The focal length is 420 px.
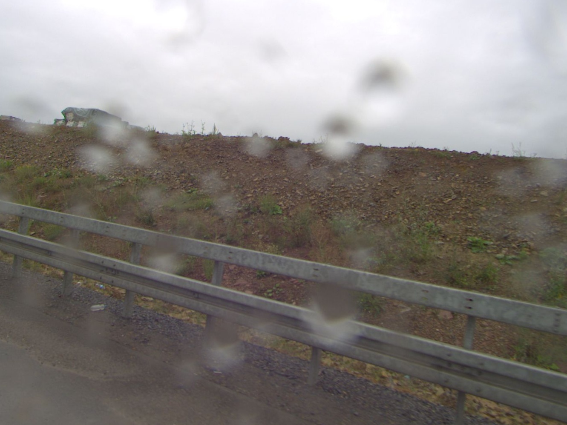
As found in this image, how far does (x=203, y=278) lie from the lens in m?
9.45

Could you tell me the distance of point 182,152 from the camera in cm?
1673

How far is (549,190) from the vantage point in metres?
10.8

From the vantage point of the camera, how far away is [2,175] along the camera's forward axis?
1626 cm

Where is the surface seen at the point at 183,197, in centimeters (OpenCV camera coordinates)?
(-327, -46, 1353)

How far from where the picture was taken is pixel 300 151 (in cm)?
1518

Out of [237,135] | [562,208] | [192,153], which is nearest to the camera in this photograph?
[562,208]

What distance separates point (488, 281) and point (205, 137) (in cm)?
1295

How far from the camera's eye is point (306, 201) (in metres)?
12.3

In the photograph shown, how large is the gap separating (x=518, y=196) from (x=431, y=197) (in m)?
1.98

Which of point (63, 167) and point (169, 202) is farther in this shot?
point (63, 167)

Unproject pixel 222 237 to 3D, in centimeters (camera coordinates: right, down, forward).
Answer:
(-161, 65, 1101)

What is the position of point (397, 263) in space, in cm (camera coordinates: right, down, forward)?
(241, 105, 923)

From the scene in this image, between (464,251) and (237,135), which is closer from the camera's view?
(464,251)

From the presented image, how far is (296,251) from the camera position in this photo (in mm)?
9909

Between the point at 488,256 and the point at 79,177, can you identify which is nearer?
the point at 488,256

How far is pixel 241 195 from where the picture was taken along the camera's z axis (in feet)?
43.1

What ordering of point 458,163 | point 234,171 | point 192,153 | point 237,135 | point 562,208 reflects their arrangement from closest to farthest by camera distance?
1. point 562,208
2. point 458,163
3. point 234,171
4. point 192,153
5. point 237,135

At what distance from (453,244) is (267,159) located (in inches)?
290

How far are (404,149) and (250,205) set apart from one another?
5.83m

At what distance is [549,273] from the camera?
8585 millimetres

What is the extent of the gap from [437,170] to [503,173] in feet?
5.44

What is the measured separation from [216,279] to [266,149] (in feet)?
24.9
